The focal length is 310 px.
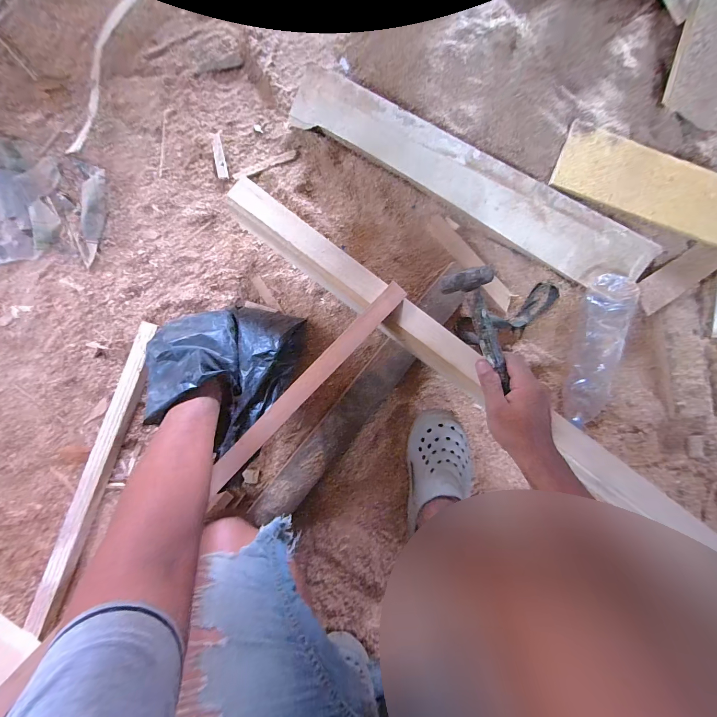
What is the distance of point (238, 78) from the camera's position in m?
0.645

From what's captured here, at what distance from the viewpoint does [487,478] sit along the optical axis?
0.654 meters

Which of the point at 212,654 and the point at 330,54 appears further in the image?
the point at 330,54

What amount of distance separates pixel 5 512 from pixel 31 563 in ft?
0.366

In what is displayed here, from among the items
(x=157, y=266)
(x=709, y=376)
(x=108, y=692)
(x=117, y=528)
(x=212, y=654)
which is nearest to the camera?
(x=108, y=692)

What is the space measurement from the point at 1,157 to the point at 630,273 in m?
1.216

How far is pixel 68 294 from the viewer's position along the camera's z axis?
0.587m

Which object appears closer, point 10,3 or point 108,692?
point 108,692

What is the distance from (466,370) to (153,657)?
1.498 ft

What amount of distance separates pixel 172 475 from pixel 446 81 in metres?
0.821

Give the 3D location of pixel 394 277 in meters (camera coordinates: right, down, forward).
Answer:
(0.076, -0.170, 0.656)

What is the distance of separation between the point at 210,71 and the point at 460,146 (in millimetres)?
522

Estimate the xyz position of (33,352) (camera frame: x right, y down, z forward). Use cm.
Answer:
(-63.6, -1.2, 61.4)

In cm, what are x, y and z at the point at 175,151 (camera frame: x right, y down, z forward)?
(-36.6, -41.4, 62.7)

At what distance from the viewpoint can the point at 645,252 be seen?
610 millimetres

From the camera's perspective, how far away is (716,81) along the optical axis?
65.7 centimetres

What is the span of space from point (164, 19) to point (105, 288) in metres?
0.568

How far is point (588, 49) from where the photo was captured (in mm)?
661

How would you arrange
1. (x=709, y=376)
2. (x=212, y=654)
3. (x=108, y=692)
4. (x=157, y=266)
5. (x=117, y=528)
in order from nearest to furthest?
(x=108, y=692) → (x=117, y=528) → (x=212, y=654) → (x=157, y=266) → (x=709, y=376)

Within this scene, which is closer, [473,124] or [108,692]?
[108,692]

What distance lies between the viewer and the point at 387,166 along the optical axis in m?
0.637

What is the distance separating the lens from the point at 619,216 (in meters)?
0.658

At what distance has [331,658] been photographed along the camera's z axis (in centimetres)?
41.6
